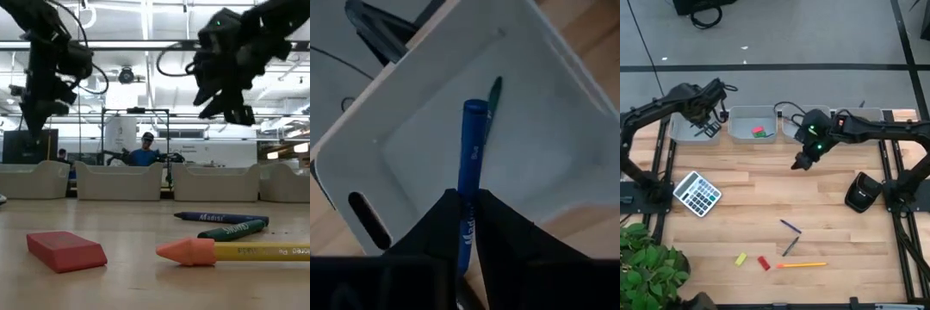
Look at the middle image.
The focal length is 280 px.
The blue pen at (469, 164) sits 23 mm from the gripper's fingertips.
